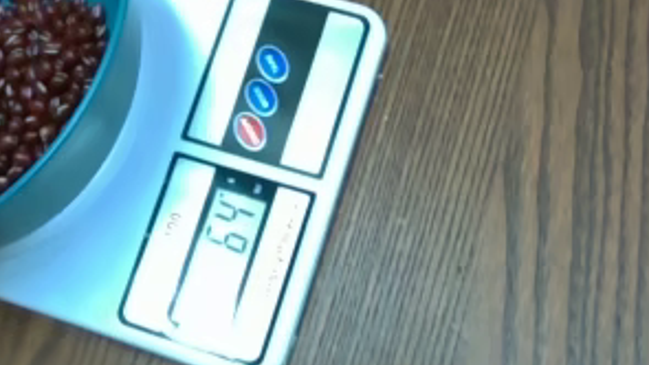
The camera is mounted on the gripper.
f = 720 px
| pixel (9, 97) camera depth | 0.247m. |
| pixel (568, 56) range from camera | 0.295m. |
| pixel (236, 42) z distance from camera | 0.283m. |
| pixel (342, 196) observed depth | 0.282m. |
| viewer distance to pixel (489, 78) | 0.294m. |
